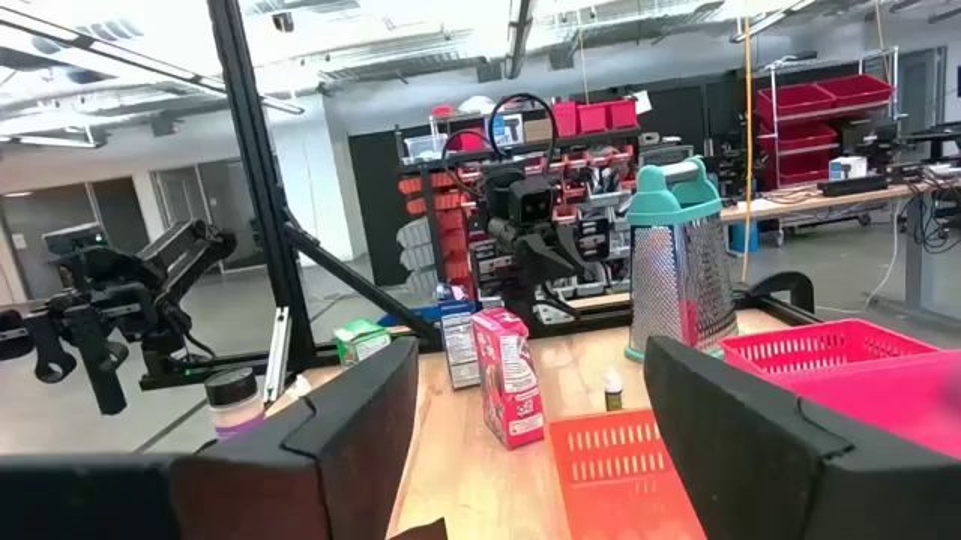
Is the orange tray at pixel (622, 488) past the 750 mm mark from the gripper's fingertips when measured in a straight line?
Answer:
nope
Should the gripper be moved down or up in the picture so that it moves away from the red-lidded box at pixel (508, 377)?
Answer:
up
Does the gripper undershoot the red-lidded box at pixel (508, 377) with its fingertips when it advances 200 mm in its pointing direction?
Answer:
yep
